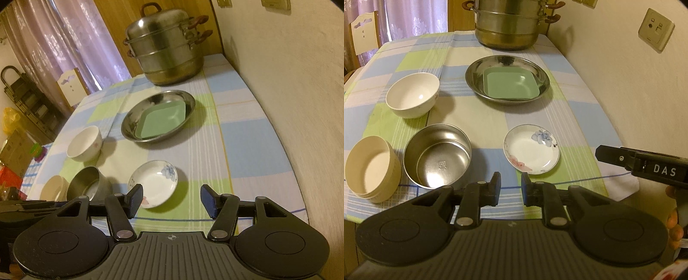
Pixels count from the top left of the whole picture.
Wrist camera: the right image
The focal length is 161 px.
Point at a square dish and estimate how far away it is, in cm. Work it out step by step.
Pixel: (511, 85)
Opposite edges: (482, 82), (536, 82)
Apparent size = 536 − 482 = 54 px
True size ≈ 14.1 cm
Depth = focal length × true size ÷ apparent size = 161 × 14.1 ÷ 54 = 42.0 cm
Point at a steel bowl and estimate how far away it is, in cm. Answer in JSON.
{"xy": [437, 156], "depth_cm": 26.5}
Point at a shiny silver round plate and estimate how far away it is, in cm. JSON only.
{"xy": [473, 74], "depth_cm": 38.0}
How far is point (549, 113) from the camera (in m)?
0.369
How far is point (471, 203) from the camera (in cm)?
7.5
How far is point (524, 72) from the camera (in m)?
0.437
